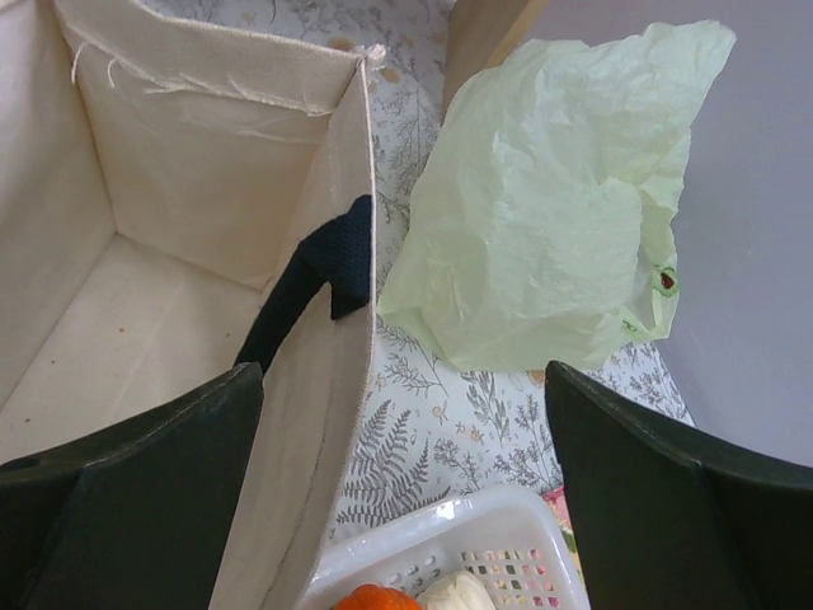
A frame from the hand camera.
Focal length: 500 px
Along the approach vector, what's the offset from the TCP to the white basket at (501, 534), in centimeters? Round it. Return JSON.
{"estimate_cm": 2}
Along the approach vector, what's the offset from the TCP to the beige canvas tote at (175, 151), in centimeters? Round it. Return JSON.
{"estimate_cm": 12}
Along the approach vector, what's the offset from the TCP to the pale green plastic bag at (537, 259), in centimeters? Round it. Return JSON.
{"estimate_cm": 14}
